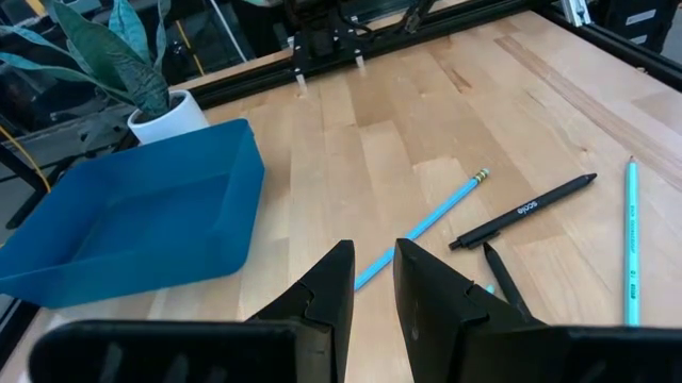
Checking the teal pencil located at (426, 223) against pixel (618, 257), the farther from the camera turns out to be the teal pencil located at (426, 223).
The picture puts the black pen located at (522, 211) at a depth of 29 cm.
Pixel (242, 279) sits 33 cm from the camera.
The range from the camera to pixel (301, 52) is 63 cm.
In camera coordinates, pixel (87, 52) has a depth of 38 cm.
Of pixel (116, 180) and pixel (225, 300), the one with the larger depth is pixel (116, 180).
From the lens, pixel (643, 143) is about 32 cm away.
